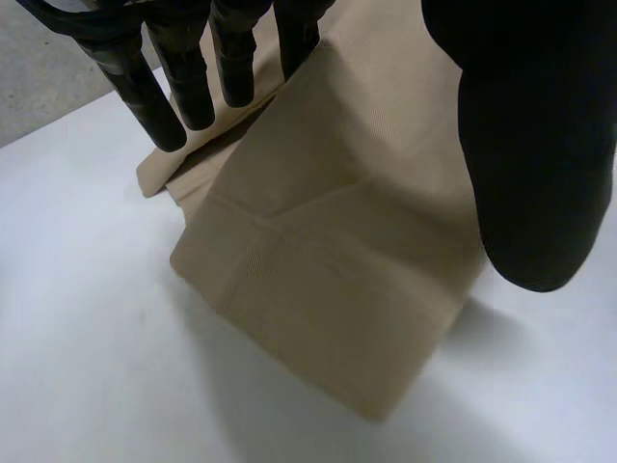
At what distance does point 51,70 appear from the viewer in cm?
53.1

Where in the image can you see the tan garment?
(328, 289)

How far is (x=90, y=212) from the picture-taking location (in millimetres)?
273

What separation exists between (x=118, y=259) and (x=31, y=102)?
471 millimetres

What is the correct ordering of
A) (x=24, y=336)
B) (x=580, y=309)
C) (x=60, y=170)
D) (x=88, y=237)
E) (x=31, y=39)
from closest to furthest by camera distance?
1. (x=580, y=309)
2. (x=24, y=336)
3. (x=88, y=237)
4. (x=60, y=170)
5. (x=31, y=39)

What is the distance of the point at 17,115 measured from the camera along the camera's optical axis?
52.7cm

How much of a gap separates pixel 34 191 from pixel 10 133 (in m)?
0.271

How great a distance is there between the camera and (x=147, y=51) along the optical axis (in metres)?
0.590

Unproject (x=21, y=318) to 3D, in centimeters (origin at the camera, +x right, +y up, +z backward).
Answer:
(-15.6, -4.6, -20.4)

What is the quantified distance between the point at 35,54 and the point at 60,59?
29 mm

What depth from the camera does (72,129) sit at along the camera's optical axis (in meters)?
0.475

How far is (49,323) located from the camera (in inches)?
7.58

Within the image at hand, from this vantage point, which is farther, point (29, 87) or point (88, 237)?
point (29, 87)

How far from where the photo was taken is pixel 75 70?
0.547 m

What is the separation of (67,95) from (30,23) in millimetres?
94

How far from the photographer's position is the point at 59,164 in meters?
0.380

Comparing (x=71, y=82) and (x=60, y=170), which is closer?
(x=60, y=170)

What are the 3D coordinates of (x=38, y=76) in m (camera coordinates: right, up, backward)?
(-0.380, 0.221, -0.525)
